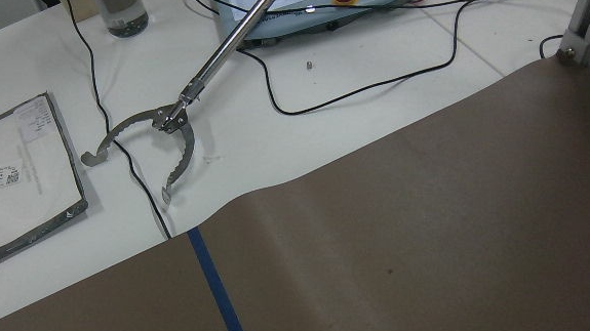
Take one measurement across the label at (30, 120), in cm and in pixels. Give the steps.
Real size ~ 5.0 cm
Endpoints: (18, 126), (50, 112)
Size in pixels = sqrt((50 - 18)**2 + (126 - 112)**2) = 35 px
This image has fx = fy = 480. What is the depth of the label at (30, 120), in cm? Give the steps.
Depth = focal length * real size / size in pixels = 480 * 5.0 / 35 = 68.6 cm
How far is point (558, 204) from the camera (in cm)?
35.3
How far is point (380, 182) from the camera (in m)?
0.39
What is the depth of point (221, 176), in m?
0.57
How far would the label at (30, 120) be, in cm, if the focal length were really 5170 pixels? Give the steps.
Depth = focal length * real size / size in pixels = 5170 * 5.0 / 35 = 738.6 cm
